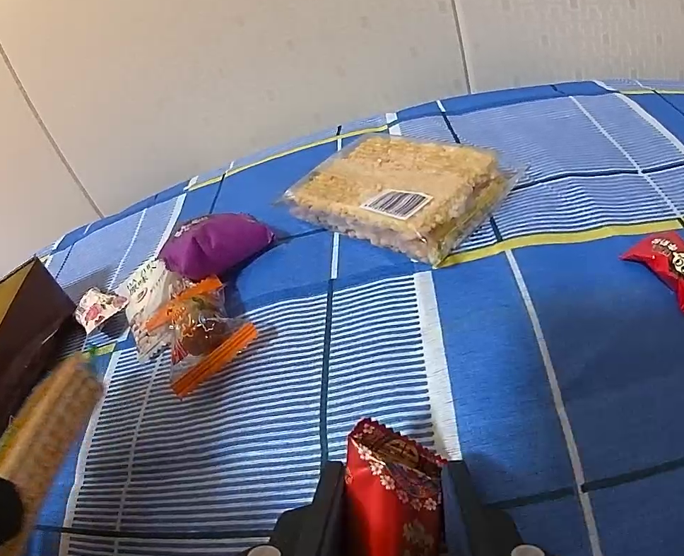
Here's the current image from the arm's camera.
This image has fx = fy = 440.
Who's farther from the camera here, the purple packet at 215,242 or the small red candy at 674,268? purple packet
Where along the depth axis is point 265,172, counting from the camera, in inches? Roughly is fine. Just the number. 13
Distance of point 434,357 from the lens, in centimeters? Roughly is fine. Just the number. 15
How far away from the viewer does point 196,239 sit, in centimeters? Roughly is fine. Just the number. 22
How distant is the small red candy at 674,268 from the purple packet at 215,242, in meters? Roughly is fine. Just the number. 0.21
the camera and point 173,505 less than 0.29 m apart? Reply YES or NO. YES
